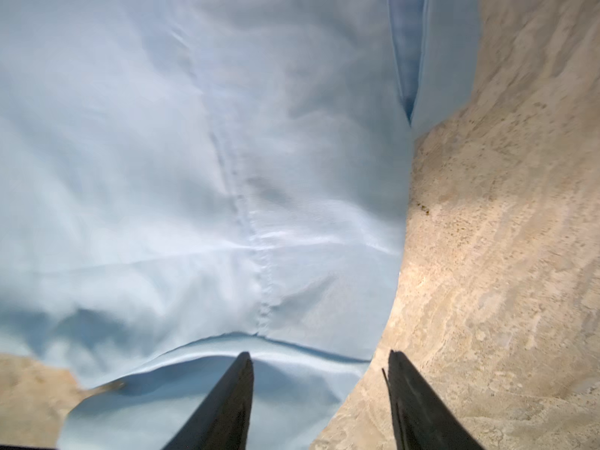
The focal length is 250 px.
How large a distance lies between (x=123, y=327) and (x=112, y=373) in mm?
46

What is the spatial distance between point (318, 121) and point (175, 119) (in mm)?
79

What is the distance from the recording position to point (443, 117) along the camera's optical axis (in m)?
0.124

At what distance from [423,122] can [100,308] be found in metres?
0.253

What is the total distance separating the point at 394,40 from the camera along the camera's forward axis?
0.117 m

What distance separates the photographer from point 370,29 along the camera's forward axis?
117mm

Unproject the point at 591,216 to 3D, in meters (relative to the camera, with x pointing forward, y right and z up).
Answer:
(0.122, 0.154, 0.004)

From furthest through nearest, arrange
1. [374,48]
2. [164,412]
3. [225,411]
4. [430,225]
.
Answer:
[164,412]
[430,225]
[374,48]
[225,411]

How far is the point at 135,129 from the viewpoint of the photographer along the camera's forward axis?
15.0cm

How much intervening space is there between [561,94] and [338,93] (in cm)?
10.6

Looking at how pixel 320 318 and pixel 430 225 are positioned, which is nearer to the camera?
pixel 430 225

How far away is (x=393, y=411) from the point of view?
8.8 cm

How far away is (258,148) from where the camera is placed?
5.54 inches

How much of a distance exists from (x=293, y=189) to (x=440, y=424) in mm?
113

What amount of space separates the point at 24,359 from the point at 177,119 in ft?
0.955

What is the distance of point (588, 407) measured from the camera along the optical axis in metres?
0.154

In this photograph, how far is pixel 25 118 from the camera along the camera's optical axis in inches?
6.40

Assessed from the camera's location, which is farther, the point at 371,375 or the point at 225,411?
the point at 371,375

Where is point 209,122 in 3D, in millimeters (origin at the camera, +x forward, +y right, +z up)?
(141, -49, 53)

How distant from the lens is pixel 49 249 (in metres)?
0.191

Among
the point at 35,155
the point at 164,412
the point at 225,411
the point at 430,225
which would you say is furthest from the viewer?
the point at 164,412

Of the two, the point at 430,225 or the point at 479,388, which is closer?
the point at 430,225

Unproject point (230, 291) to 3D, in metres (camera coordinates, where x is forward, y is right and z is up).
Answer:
(0.172, -0.045, -0.041)
